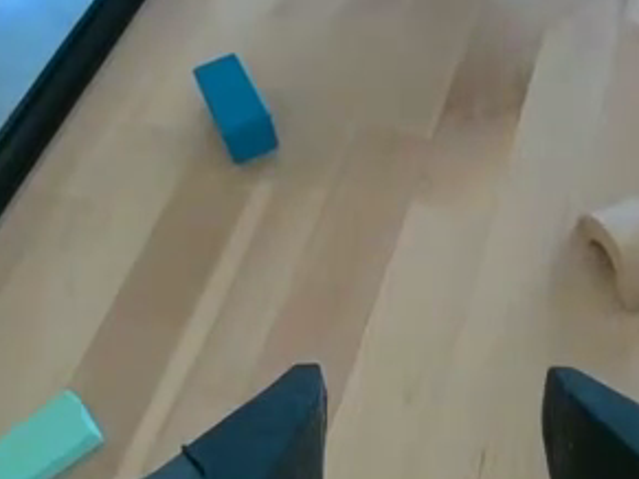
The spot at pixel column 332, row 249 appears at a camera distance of 16in.
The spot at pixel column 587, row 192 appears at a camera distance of 16in.
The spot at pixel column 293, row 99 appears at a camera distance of 19in.
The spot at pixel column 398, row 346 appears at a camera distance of 14in.
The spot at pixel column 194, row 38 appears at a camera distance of 21in.
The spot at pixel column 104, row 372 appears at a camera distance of 15in.
